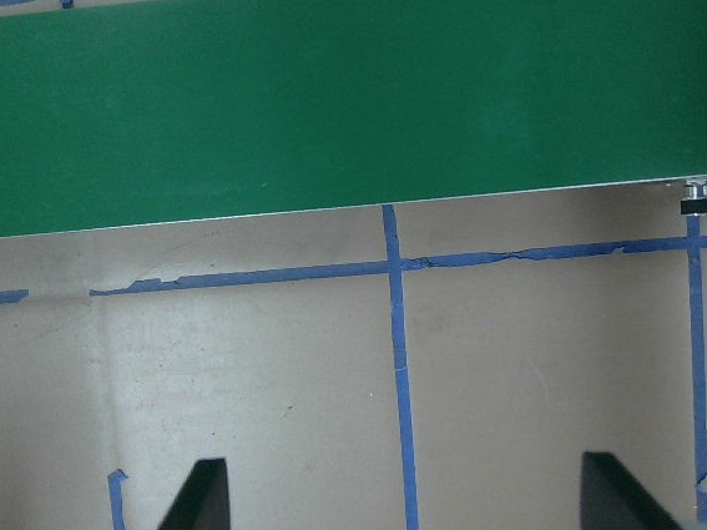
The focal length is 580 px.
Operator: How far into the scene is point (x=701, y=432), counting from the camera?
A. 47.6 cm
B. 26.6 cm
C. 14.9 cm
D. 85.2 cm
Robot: A. 47.6 cm
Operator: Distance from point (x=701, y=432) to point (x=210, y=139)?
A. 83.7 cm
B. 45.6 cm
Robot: B. 45.6 cm
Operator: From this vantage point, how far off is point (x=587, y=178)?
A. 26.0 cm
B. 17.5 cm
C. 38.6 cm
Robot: C. 38.6 cm
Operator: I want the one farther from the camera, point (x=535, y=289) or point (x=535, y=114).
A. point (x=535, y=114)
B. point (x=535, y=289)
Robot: B. point (x=535, y=289)
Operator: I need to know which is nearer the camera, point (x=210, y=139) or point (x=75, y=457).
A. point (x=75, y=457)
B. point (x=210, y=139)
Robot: B. point (x=210, y=139)
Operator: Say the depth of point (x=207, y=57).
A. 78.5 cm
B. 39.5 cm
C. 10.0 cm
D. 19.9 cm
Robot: B. 39.5 cm
